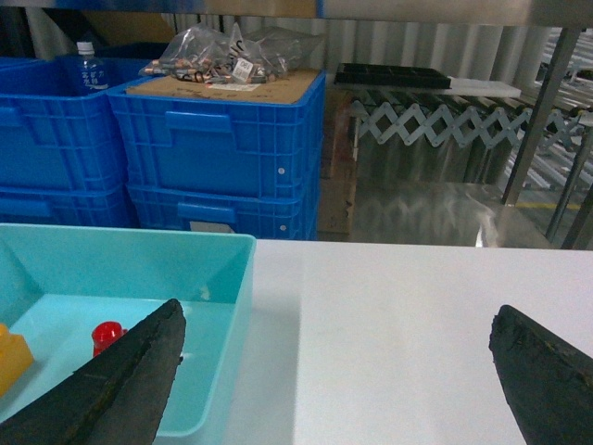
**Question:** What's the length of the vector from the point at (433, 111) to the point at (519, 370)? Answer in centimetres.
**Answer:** 109.5cm

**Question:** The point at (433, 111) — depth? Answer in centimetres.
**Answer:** 106.0cm

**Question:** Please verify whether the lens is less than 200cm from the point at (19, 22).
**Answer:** Yes

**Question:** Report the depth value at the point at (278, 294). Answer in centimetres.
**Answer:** 49.9cm

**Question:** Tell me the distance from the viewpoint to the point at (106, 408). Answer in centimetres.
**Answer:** 6.6cm

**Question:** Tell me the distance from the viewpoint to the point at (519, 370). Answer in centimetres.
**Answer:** 8.6cm

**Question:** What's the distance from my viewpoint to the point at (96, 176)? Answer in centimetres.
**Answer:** 62.2cm

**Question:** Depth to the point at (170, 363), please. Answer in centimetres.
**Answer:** 9.1cm

